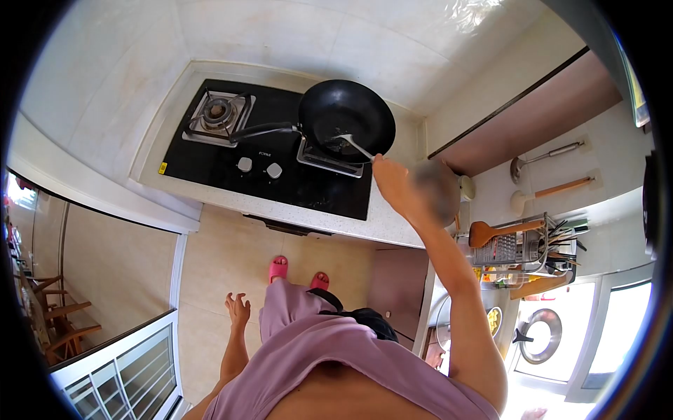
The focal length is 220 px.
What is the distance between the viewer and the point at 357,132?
0.680m

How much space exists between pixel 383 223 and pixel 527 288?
784 mm

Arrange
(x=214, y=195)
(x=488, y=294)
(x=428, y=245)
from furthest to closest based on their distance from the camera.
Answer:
(x=488, y=294) > (x=214, y=195) > (x=428, y=245)

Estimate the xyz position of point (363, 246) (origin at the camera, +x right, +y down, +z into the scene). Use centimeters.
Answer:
(21.0, 28.5, 144.0)

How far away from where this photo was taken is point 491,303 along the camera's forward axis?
0.805 m

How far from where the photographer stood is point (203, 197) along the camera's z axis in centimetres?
59.5

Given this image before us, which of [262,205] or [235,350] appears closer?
[235,350]

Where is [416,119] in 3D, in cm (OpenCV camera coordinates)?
(37.0, -37.7, 84.5)

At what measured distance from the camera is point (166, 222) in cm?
115.8

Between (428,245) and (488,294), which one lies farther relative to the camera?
(488,294)

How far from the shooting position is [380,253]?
138.6 cm

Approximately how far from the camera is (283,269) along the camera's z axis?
1.334 m

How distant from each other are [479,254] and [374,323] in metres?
0.449

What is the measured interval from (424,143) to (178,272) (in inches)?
65.70

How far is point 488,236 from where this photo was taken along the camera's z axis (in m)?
0.595

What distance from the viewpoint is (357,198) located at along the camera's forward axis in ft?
2.382

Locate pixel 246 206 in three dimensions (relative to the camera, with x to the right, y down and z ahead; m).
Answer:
(-0.264, 0.005, 0.630)

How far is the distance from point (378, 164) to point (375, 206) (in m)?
0.325

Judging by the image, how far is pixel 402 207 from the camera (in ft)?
1.294

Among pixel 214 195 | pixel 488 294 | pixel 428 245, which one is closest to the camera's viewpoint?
pixel 428 245

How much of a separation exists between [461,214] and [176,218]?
1.671 metres

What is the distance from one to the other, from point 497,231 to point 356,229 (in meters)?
0.498
